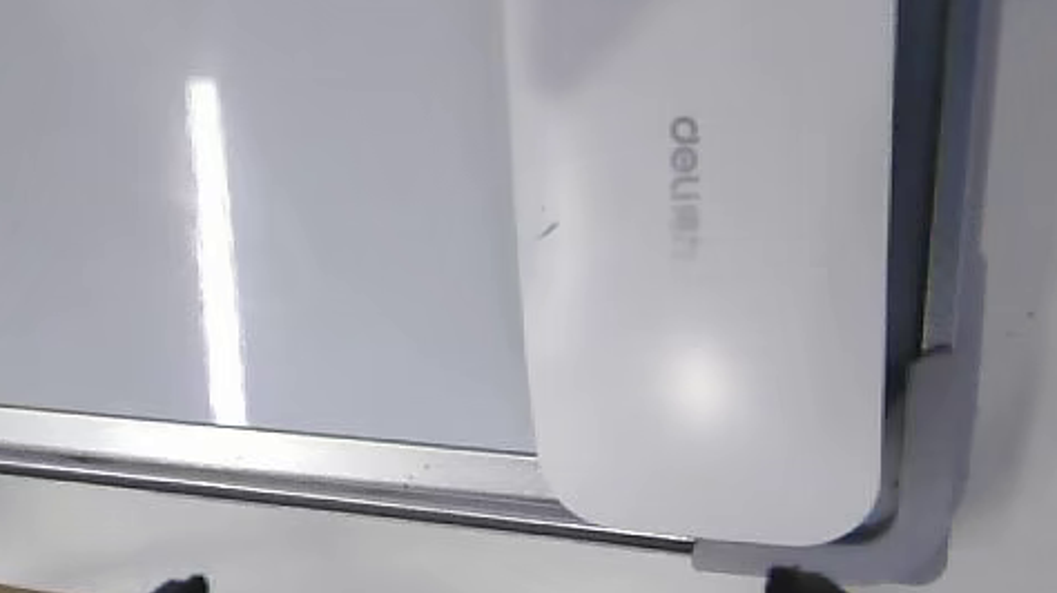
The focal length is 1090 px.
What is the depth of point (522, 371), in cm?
23.8
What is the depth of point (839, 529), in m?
0.194
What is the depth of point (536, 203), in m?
0.193
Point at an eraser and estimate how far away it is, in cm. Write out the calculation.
Location: (712, 212)
Opposite edges: (518, 232), (890, 232)
Apparent span = 890 − 518 = 372 px
True span ≈ 6.2 cm
Distance = focal length × true span ÷ apparent span = 1090 × 6.2 ÷ 372 = 18.2 cm
